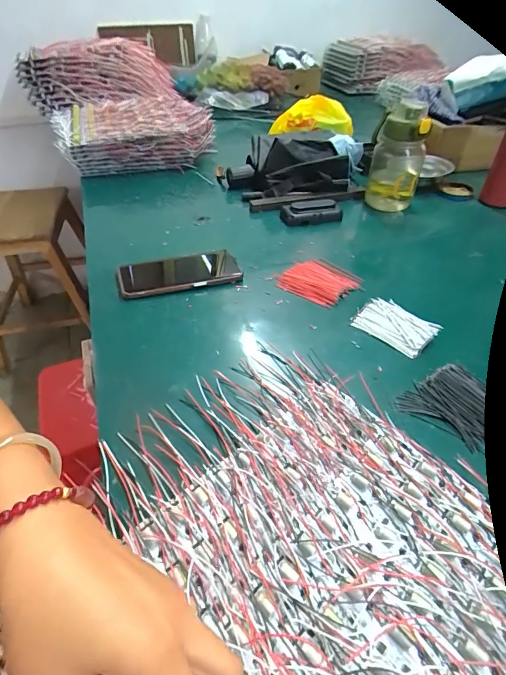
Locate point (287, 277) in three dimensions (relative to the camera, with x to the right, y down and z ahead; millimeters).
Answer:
(48, -84, 524)

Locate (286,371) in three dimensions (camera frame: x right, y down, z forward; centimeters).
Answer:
(3.6, 3.6, 39.7)

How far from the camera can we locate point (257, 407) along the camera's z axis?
0.363m

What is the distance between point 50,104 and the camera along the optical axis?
102.9cm

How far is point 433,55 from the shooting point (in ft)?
3.683

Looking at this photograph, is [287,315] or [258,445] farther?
[287,315]

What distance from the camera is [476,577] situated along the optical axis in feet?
0.821

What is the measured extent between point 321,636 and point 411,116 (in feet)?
2.214

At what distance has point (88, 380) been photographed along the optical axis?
45.1 centimetres

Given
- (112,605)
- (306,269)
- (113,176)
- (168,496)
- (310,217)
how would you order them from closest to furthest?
1. (112,605)
2. (168,496)
3. (306,269)
4. (310,217)
5. (113,176)

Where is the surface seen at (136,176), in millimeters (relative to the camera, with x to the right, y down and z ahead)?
(-251, -348, 809)

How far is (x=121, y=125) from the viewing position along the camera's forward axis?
0.813 metres

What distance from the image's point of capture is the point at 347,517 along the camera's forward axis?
280 mm

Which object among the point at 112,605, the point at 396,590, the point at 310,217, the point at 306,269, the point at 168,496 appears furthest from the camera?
the point at 310,217

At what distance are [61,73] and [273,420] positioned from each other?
1.134 meters

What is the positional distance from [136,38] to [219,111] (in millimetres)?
275

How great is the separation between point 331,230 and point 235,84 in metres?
0.799

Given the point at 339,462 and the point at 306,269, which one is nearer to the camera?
the point at 339,462

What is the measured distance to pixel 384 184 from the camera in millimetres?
677

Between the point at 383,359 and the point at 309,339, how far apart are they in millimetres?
84

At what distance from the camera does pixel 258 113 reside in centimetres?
110.7

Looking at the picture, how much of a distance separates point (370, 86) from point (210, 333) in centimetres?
118.4

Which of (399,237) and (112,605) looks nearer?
(112,605)
